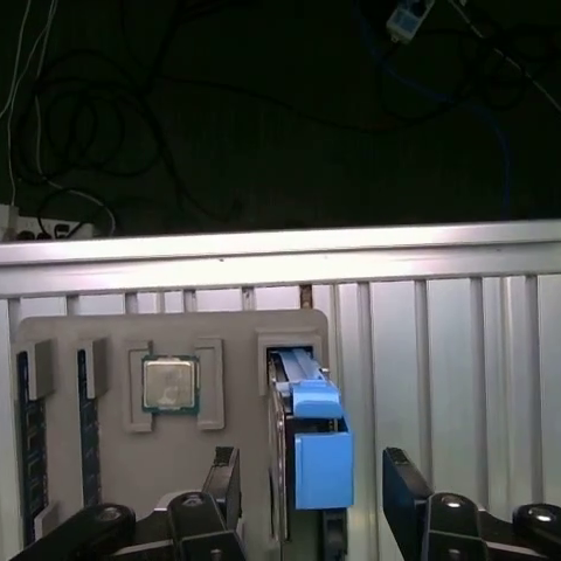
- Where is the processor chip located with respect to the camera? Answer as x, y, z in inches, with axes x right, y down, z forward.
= -2.9, 2.3, 11.6
